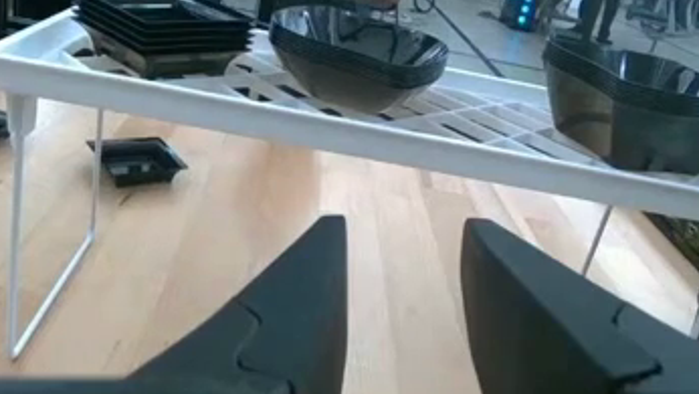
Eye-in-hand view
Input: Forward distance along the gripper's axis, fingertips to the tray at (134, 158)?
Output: Roughly 0.384 meters.
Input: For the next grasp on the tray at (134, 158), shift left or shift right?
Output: Left.
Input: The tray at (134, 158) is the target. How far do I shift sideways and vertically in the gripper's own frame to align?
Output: Left: 0.174 meters, down: 0.126 meters.
